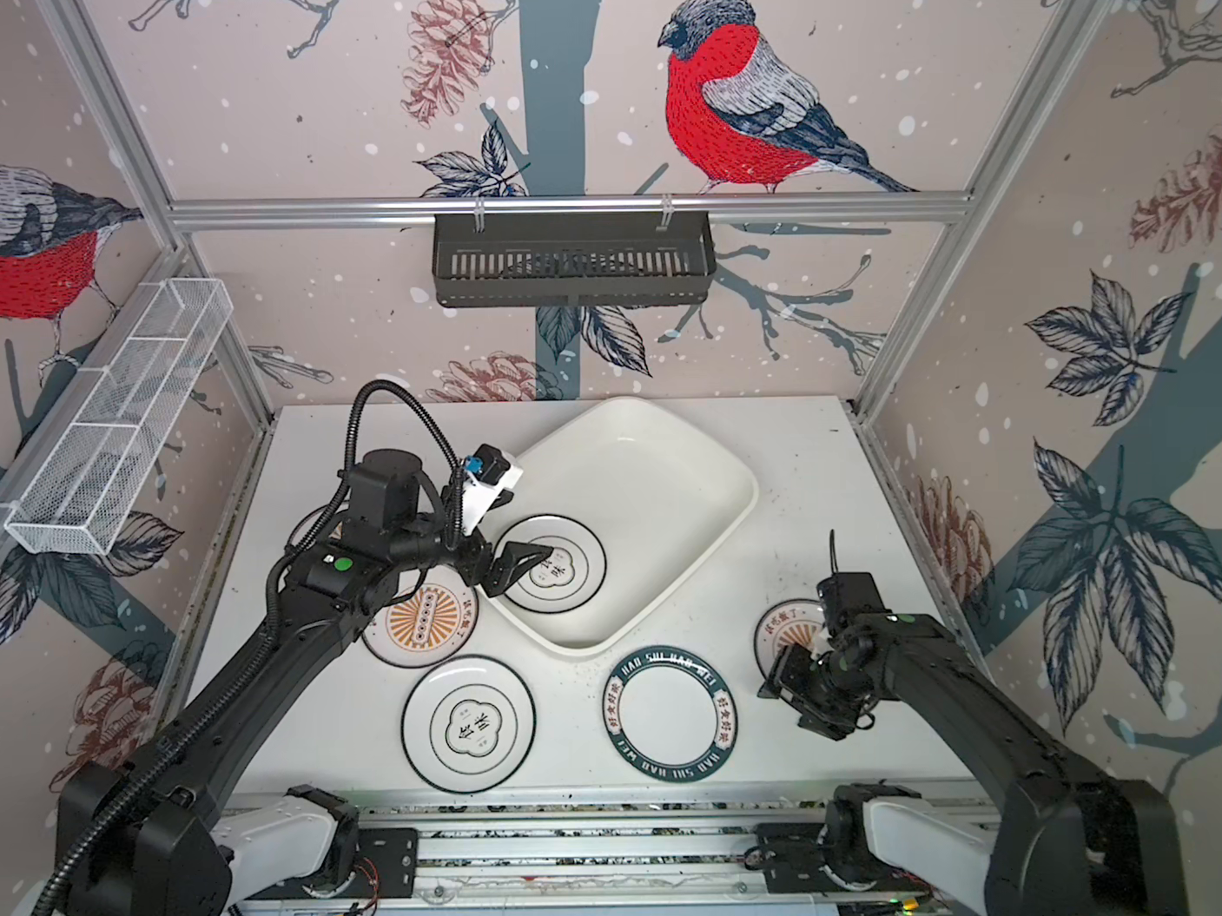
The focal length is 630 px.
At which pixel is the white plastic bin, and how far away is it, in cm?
(664, 502), 109.4 cm
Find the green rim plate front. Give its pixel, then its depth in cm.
(670, 713), 86.1 cm
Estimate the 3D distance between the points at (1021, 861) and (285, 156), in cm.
109.6
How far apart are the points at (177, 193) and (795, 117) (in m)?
0.90
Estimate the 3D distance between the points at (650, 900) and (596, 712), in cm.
21.7
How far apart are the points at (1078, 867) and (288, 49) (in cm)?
111.1
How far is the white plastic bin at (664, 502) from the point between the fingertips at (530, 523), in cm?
41.8
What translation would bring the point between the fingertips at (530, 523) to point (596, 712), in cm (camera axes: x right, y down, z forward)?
9.0, 26.9, 11.4
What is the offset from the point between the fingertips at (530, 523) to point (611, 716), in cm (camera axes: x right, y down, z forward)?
10.9, 27.1, 10.3
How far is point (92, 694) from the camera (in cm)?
80.8
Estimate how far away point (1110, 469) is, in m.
0.71
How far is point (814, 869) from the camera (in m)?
0.74
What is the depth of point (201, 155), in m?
0.91
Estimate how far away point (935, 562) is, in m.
1.06
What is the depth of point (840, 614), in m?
0.72
